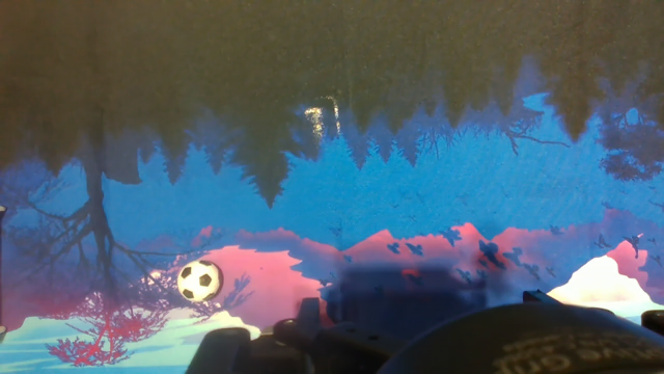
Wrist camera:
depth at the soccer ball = 39.7 cm.
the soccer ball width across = 3.7 cm.
